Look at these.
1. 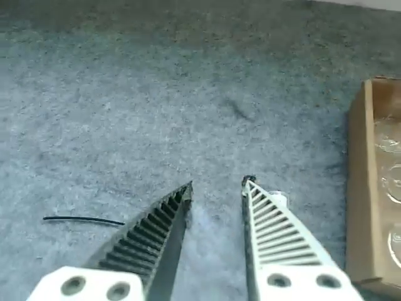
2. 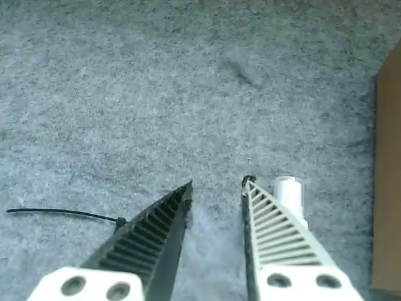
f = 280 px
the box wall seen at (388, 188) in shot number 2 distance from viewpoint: 15.9 cm
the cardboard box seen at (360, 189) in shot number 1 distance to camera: 19.4 cm
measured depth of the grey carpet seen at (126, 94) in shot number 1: 28.2 cm
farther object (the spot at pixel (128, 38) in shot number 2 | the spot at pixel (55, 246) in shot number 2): the spot at pixel (128, 38) in shot number 2
